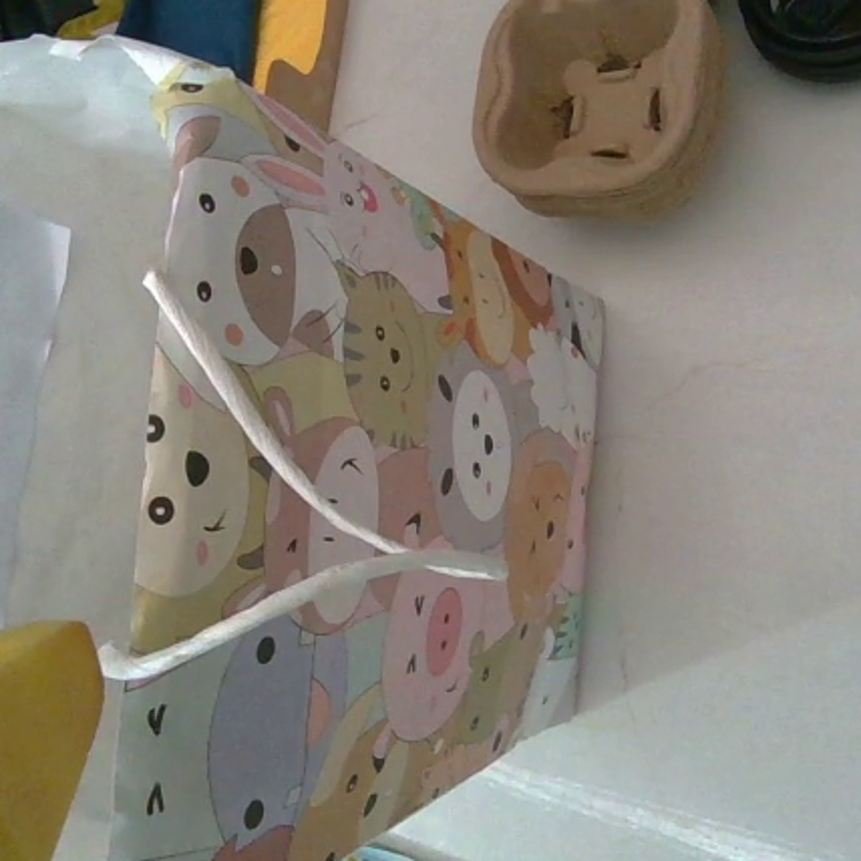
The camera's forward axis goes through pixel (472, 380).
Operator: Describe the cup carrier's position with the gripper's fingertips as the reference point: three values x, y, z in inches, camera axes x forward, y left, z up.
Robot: (11.3, -2.5, 7.0)
